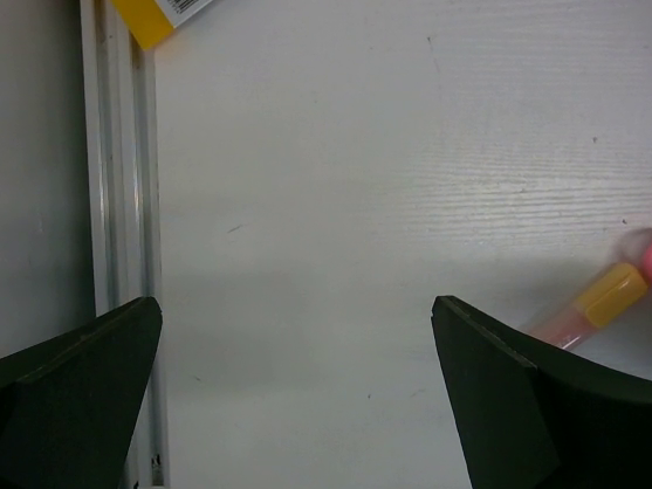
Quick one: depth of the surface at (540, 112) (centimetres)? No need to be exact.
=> 29
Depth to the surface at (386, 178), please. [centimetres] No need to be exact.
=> 29
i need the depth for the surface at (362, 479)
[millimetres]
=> 304
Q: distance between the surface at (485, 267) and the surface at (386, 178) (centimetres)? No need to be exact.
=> 9
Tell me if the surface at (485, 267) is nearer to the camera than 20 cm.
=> no
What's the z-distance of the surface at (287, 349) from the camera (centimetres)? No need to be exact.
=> 30
